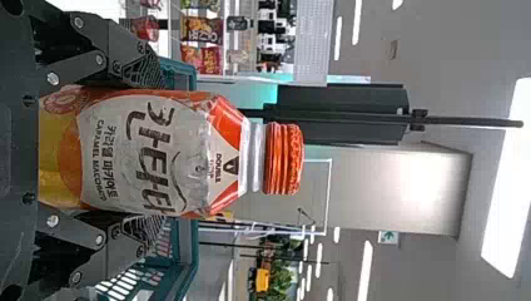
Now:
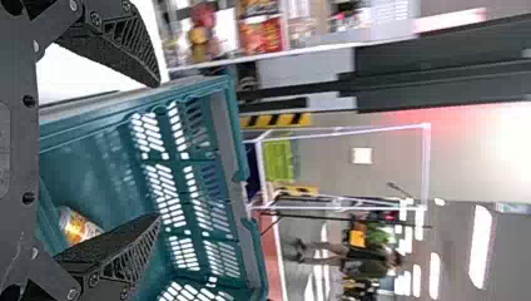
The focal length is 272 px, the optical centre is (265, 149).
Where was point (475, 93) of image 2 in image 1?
[364, 135]
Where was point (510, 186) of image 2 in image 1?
[386, 217]
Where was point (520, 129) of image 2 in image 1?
[393, 172]
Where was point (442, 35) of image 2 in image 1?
[344, 88]
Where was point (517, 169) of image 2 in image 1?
[391, 203]
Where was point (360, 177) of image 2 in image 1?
[272, 205]
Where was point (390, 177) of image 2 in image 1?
[298, 206]
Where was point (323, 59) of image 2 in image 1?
[250, 94]
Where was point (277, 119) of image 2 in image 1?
hidden
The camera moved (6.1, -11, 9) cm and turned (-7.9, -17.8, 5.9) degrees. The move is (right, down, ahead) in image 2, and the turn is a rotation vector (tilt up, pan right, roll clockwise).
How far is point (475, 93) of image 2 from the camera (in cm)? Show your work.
Match in image 1: (364, 135)
Lens distortion: small
With the camera's turn undone = (364, 135) rotated by (7.9, 17.8, -5.9) degrees = (475, 73)
Parallax in y = 73 - 93 = -20 px
Pixels from centre = 73 - 149 = -76 px
Depth = (focal length · move down - pixels from centre · move ahead) / parallax = (272 · (-11) - (-76) · 9) / (-20) = (-2992 - (-684)) / (-20) = -2308 / (-20) = 115.4 cm
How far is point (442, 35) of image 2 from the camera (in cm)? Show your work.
Match in image 1: (344, 88)
Lens distortion: small
With the camera's turn undone = (344, 88) rotated by (7.9, 17.8, -5.9) degrees = (444, 19)
Parallax in y = 19 - 35 = -16 px
Pixels from centre = 19 - 149 = -130 px
Depth = (focal length · move down - pixels from centre · move ahead) / parallax = (272 · (-11) - (-130) · 9) / (-16) = (-2992 - (-1170)) / (-16) = -1822 / (-16) = 113.9 cm
